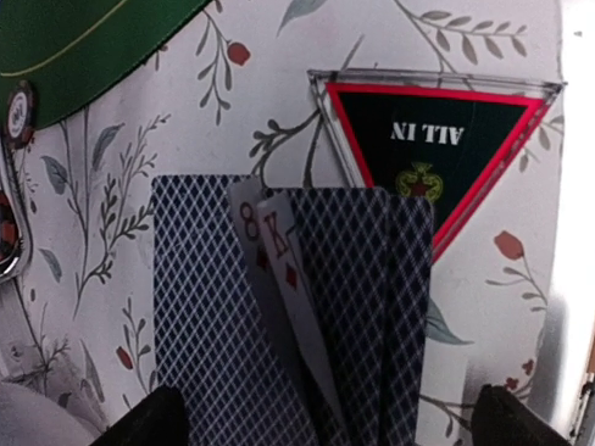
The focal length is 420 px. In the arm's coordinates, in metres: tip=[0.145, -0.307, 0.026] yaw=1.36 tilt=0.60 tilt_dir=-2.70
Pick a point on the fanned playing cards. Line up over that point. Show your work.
Fanned playing cards: pixel (310, 329)
Where the gripper would land: (331, 412)
Gap right in the image ~ 0.000 m
Gap up in the image ~ 0.025 m
Image right, in the arm's axes = (cos(yaw), sin(yaw)) = (cos(1.36), sin(1.36)) = (0.209, 0.978)
Image up, in the arm's axes = (-sin(yaw), cos(yaw)) = (-0.978, 0.209)
Move = gap right * image right + gap up * image up = 0.000 * (0.209, 0.978) + 0.025 * (-0.978, 0.209) = (-0.024, 0.005) m
Target = tip + move = (0.145, -0.307) + (-0.024, 0.005) = (0.121, -0.302) m
Distance to move = sqrt((-0.024)**2 + 0.005**2) = 0.025 m
Lined up before the move (within 0.02 m)? 0.025 >= 0.02, so no
